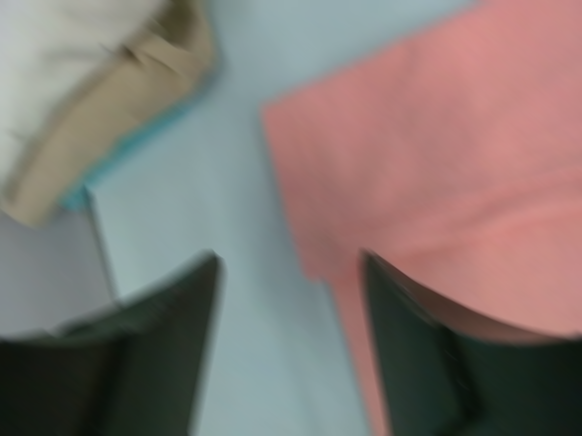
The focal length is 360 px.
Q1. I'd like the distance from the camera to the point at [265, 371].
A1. approximately 8.7 inches

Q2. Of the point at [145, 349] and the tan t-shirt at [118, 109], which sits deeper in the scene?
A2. the tan t-shirt at [118, 109]

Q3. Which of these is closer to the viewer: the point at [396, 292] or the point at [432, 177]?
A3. the point at [396, 292]

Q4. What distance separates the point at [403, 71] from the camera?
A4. approximately 6.9 inches

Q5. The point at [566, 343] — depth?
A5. approximately 1.6 inches

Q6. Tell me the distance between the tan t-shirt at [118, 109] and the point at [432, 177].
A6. approximately 6.6 inches

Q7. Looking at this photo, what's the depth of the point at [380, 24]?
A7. approximately 7.1 inches

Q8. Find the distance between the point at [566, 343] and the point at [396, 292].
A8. approximately 2.4 inches

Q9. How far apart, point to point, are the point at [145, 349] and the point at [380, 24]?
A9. approximately 7.2 inches

